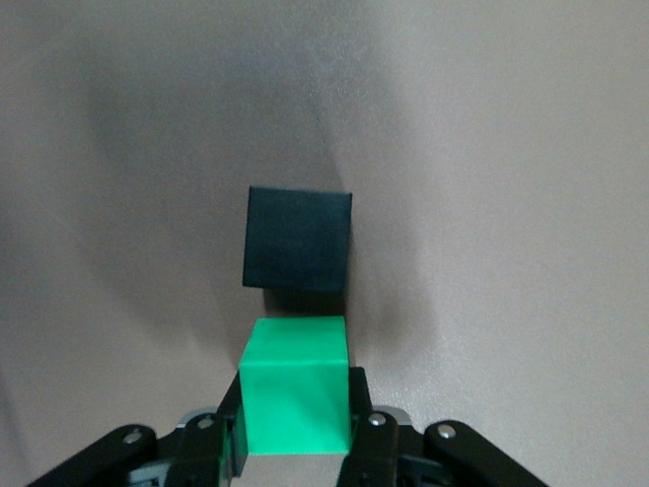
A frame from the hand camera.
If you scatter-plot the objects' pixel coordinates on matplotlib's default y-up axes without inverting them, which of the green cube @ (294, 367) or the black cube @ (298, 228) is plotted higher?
the green cube
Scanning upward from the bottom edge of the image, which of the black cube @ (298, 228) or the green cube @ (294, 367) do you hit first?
the green cube
